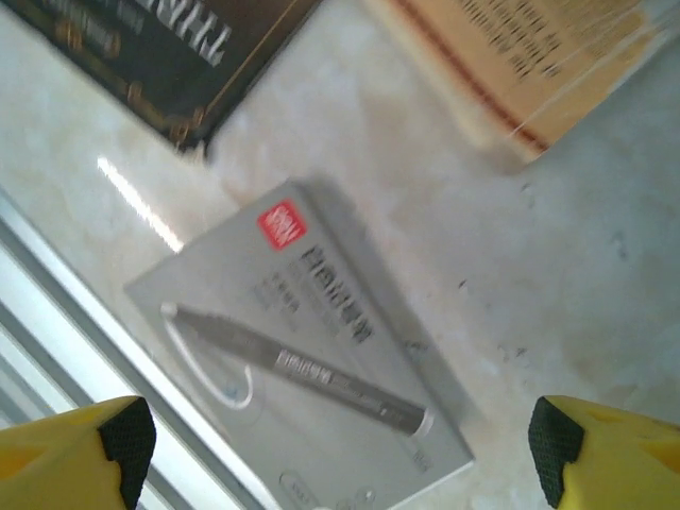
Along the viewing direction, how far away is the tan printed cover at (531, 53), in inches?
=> 6.7
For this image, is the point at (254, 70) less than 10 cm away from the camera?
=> no
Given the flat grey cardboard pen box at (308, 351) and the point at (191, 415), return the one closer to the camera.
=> flat grey cardboard pen box at (308, 351)
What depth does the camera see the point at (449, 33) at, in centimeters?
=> 17.1
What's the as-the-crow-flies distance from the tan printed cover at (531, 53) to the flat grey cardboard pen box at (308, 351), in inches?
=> 6.1
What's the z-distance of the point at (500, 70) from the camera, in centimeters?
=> 17.2
